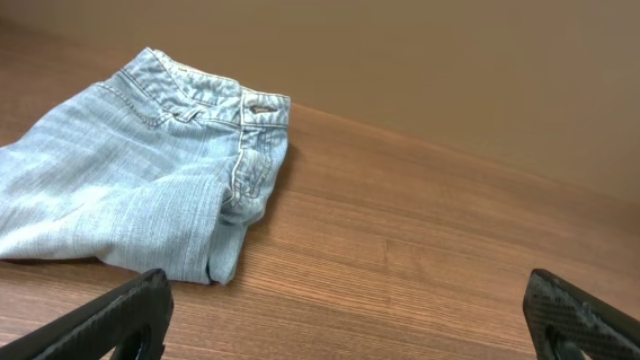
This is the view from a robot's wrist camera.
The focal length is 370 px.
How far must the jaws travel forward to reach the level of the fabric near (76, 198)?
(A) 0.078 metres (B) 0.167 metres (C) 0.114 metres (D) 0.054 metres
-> B
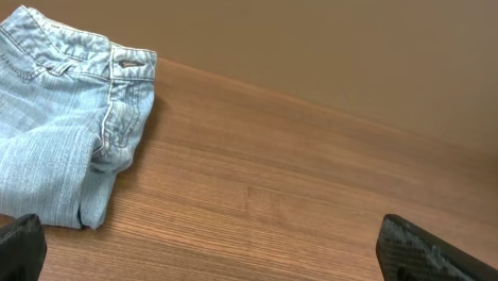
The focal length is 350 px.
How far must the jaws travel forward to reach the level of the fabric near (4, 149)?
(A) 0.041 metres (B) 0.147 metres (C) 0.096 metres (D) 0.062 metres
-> B
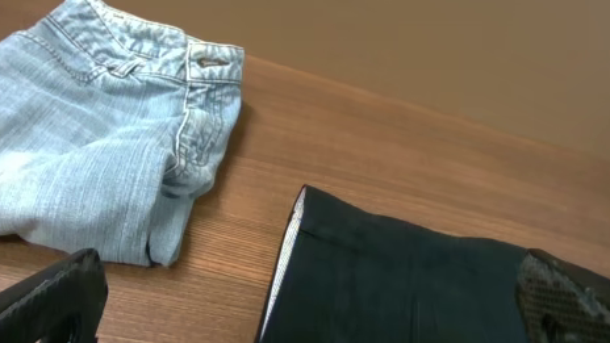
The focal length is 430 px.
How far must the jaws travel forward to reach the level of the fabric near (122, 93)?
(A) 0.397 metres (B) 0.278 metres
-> B
